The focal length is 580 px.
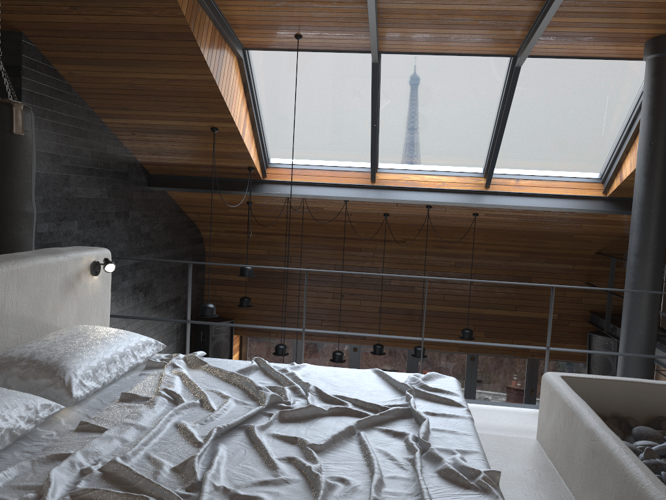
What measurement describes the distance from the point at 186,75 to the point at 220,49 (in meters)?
0.40

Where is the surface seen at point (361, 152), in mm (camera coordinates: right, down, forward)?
(328, -1112, 6677)

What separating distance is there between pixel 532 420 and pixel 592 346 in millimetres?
4975

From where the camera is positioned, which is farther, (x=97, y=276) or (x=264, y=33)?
(x=264, y=33)

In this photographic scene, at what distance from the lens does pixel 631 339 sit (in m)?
4.95

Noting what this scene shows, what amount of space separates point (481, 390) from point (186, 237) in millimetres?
5295

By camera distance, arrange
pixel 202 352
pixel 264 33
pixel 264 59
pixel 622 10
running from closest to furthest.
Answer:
pixel 202 352, pixel 622 10, pixel 264 33, pixel 264 59

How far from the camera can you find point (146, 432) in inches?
76.5

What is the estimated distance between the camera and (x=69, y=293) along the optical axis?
2922mm

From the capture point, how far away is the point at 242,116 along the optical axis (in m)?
5.84

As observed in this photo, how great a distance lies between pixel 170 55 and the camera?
4605mm

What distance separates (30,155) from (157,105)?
76.1 inches

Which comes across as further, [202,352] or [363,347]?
[363,347]

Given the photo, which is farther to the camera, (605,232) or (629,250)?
(605,232)

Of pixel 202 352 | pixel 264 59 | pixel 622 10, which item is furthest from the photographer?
pixel 264 59

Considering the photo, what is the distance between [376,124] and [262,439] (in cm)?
474

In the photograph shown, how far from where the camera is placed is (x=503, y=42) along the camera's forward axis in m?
5.06

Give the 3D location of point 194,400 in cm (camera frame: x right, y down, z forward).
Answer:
(-54, 60, 227)

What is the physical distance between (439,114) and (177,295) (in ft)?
14.5

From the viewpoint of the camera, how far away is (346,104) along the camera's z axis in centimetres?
613

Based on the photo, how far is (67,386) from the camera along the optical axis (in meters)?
2.10

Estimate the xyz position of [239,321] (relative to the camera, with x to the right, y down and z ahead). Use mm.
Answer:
(-1513, 1165, 9283)

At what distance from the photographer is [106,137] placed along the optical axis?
5886 millimetres
